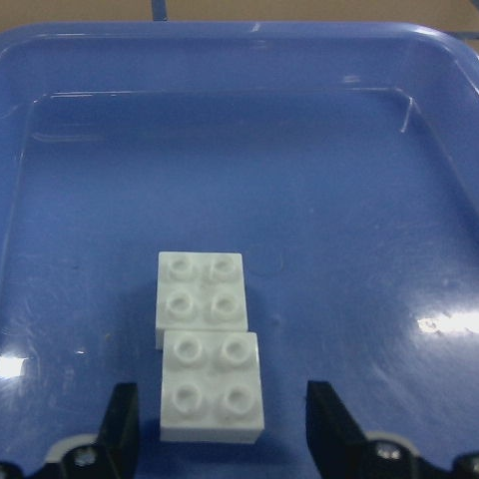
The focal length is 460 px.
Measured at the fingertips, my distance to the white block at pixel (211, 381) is 1.8 centimetres.
